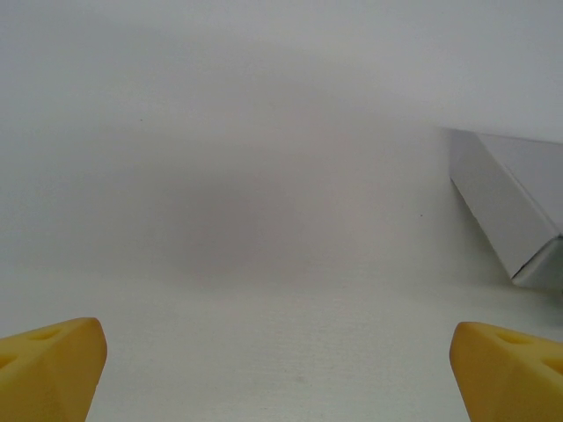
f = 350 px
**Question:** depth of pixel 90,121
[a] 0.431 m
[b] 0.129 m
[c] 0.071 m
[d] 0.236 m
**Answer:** [d]

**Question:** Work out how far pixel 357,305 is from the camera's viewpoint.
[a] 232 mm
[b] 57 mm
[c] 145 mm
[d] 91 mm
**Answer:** [a]

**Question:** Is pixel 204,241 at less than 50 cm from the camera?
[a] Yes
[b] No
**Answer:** [a]

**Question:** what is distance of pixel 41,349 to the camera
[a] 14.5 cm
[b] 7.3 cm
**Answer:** [b]

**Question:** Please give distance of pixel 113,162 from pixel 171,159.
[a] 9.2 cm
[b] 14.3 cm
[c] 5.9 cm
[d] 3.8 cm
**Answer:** [d]

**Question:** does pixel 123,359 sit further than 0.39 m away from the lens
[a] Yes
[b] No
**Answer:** [b]

